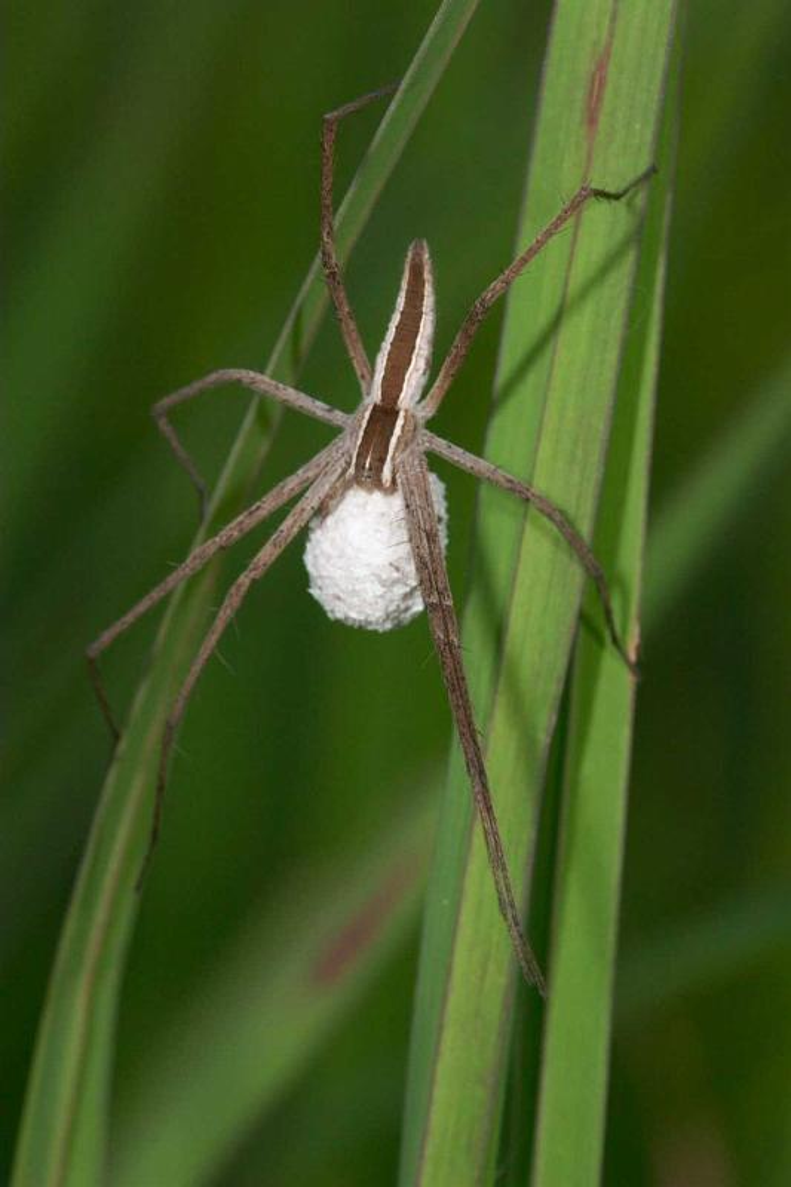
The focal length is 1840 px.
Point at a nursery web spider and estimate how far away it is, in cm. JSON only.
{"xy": [377, 503], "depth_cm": 10.3}
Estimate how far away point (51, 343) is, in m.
0.136
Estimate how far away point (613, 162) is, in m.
0.085
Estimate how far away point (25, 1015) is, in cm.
13.3
